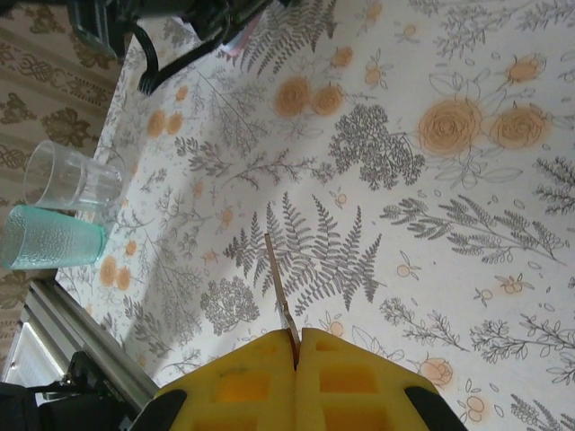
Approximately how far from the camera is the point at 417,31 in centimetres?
26.7

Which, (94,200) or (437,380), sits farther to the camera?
(94,200)

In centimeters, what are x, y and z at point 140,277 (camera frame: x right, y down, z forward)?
(-17.8, 7.4, 41.7)

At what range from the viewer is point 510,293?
0.670ft

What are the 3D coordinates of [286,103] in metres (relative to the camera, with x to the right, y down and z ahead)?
(-0.004, -0.105, 0.331)

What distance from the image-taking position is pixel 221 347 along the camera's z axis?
0.324 m

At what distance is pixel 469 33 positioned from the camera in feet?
0.800

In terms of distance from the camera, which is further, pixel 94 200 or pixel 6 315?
pixel 6 315

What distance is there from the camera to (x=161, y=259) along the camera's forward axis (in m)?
0.400

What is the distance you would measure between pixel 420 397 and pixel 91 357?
50.5 centimetres

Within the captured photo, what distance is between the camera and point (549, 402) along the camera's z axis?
0.186 metres

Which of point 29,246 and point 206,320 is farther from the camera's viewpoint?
point 29,246

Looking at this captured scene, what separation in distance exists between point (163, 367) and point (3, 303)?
0.402 metres

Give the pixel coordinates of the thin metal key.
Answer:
[279,287]

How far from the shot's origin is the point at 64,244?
1.415ft

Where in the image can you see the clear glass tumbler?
[73,176]

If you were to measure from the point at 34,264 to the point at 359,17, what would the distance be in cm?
44.6

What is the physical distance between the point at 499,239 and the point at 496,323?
0.050 meters

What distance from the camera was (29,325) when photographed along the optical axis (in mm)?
570
